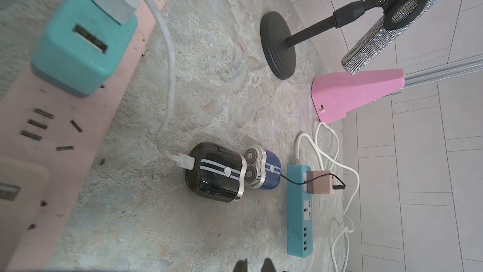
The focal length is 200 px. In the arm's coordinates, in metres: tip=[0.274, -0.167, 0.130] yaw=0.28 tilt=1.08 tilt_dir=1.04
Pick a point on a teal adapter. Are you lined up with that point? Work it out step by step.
Teal adapter: at (79, 40)
Going straight down, the gripper lands at: (144, 237)
Error right in the picture ≈ -0.067 m
Error up in the picture ≈ 0.100 m
Picture right, in the arm's axes = (cos(yaw), sin(yaw)) = (cos(0.28), sin(0.28)) = (0.961, 0.276)
Picture up, in the arm's axes = (-sin(yaw), cos(yaw)) = (-0.276, 0.961)
Move = error right * picture right + error up * picture up = -0.067 * (0.961, 0.276) + 0.100 * (-0.276, 0.961) = (-0.092, 0.078) m
New position = tip + move = (0.274, -0.167) + (-0.092, 0.078) = (0.182, -0.089) m
Length of the move = sqrt((-0.092)^2 + 0.078^2) = 0.121 m
Lined up (within 0.02 m)? 0.121 >= 0.02, so no
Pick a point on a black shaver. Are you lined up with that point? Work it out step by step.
Black shaver: at (214, 171)
Going straight down, the gripper lands at: (144, 237)
Error right in the picture ≈ 0.052 m
Error up in the picture ≈ 0.054 m
Picture right, in the arm's axes = (cos(yaw), sin(yaw)) = (cos(0.28), sin(0.28)) = (0.961, 0.276)
Picture up, in the arm's axes = (-sin(yaw), cos(yaw)) = (-0.276, 0.961)
Move = error right * picture right + error up * picture up = 0.052 * (0.961, 0.276) + 0.054 * (-0.276, 0.961) = (0.035, 0.066) m
New position = tip + move = (0.274, -0.167) + (0.035, 0.066) = (0.309, -0.101) m
Length of the move = sqrt(0.035^2 + 0.066^2) = 0.075 m
Lined up (within 0.02 m)? 0.075 >= 0.02, so no
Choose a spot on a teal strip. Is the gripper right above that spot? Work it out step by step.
Teal strip: at (298, 213)
Going straight down, the gripper lands at: (144, 237)
Error right in the picture ≈ 0.255 m
Error up in the picture ≈ 0.000 m
Picture right, in the arm's axes = (cos(yaw), sin(yaw)) = (cos(0.28), sin(0.28)) = (0.961, 0.276)
Picture up, in the arm's axes = (-sin(yaw), cos(yaw)) = (-0.276, 0.961)
Move = error right * picture right + error up * picture up = 0.255 * (0.961, 0.276) + 0.000 * (-0.276, 0.961) = (0.245, 0.070) m
New position = tip + move = (0.274, -0.167) + (0.245, 0.070) = (0.519, -0.097) m
Length of the move = sqrt(0.245^2 + 0.070^2) = 0.255 m
Lined up (within 0.02 m)? 0.255 >= 0.02, so no
